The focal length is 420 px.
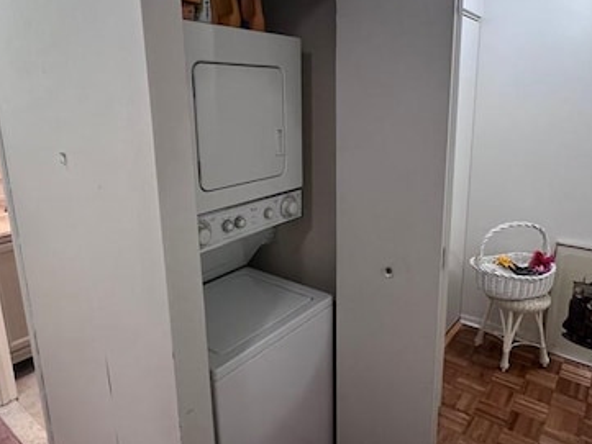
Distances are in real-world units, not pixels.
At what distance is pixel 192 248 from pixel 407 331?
2.90 feet

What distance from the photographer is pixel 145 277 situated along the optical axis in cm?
102

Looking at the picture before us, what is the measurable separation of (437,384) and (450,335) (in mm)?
1345

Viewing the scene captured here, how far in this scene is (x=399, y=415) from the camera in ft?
5.35

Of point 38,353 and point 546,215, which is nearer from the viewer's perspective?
point 38,353

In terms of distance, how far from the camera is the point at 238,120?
126cm

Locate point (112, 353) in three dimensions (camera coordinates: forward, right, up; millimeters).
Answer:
(1248, -519, -366)

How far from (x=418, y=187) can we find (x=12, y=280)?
7.41ft

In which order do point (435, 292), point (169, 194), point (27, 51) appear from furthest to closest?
point (435, 292)
point (27, 51)
point (169, 194)

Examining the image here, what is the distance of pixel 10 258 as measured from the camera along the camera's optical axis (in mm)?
2367

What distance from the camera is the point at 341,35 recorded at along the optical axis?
4.48 ft

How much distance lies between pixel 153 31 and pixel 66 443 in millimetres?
1589

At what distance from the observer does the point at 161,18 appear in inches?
32.7

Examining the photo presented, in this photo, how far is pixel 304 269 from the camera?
6.03ft

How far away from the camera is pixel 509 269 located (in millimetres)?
2372

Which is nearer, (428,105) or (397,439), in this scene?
(428,105)

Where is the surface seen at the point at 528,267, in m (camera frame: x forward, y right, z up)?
(2.34, 1.34, -0.25)

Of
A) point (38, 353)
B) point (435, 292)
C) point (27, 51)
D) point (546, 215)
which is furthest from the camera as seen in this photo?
point (546, 215)

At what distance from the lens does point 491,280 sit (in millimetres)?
2296

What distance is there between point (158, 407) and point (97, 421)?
0.45m

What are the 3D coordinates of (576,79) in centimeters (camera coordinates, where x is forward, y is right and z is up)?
(214, 153, 78)

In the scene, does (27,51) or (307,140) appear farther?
(307,140)

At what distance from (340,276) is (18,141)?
3.84ft
